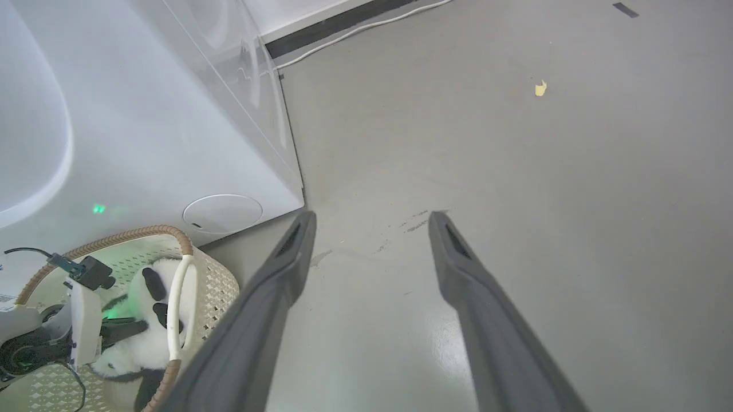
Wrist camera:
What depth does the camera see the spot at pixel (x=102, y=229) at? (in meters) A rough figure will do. approximately 0.38 meters
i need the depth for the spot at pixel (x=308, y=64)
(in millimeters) approximately 732 millimeters
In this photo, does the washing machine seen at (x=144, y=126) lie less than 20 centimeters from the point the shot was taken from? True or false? false
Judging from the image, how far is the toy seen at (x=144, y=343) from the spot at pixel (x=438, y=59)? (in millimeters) approximately 737 millimeters
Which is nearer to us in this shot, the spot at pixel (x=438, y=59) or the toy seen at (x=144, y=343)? the toy seen at (x=144, y=343)
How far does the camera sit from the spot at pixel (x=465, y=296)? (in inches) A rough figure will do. approximately 3 inches
